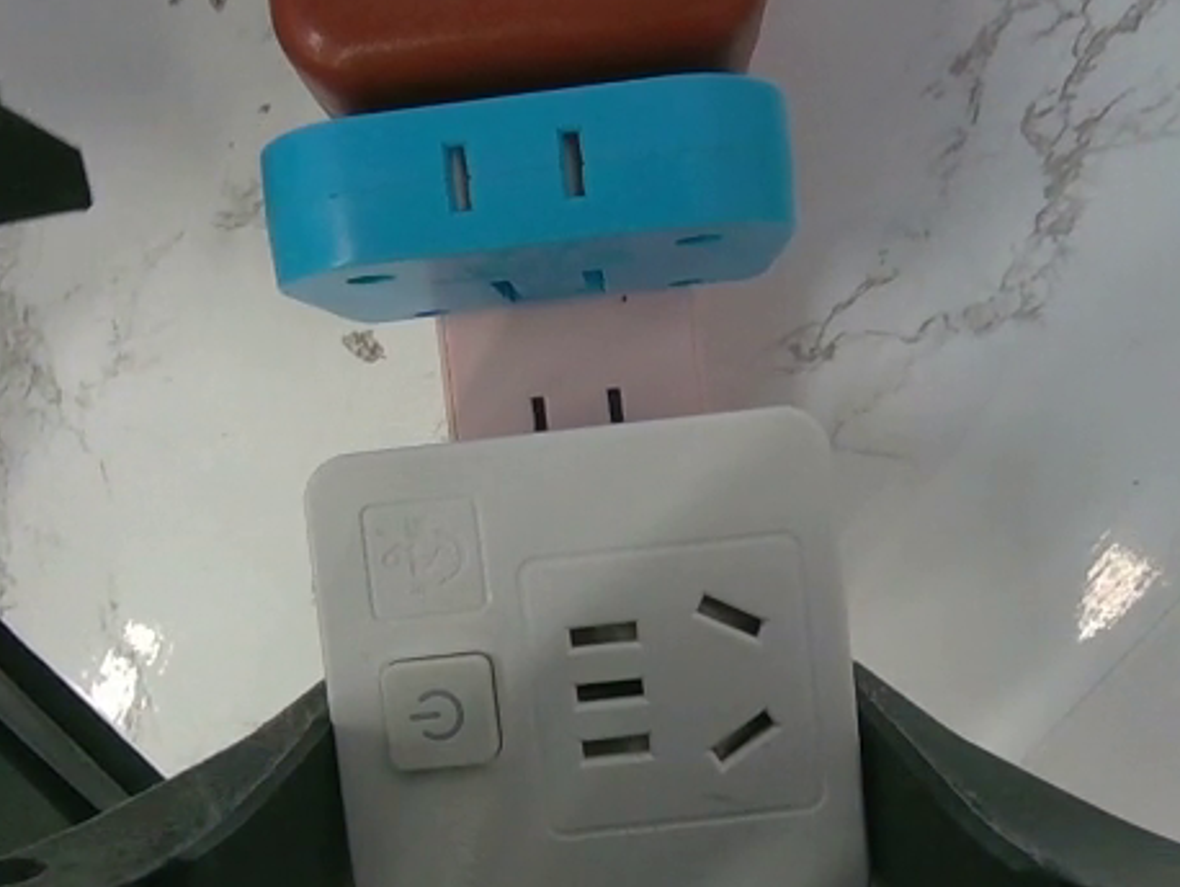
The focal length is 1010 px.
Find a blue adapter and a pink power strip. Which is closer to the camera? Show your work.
Blue adapter: pixel (524, 189), depth: about 10.8 cm
Pink power strip: pixel (575, 382), depth: about 13.5 cm
Depths: 10.8 < 13.5
Closer: blue adapter
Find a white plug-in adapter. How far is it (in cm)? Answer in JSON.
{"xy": [588, 718], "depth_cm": 11.2}
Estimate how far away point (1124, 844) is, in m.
0.080
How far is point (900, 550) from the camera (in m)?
0.199
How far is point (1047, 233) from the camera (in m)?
0.179
